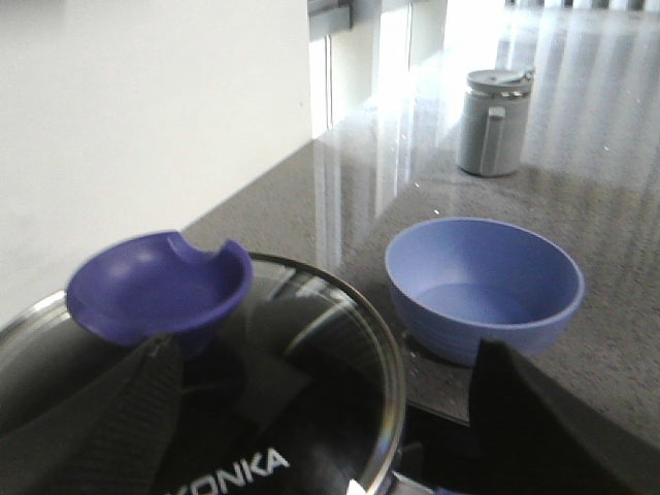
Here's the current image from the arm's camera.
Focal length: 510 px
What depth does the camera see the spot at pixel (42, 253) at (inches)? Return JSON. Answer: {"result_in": 16.4}
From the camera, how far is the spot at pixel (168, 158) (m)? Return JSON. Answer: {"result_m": 0.521}
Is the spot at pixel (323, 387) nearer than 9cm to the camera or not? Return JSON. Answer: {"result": false}
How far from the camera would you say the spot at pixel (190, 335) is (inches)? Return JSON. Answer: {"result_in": 6.2}
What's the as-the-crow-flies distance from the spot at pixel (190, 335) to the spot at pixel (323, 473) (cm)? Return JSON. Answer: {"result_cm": 5.8}
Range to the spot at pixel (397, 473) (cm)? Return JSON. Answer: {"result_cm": 16.2}
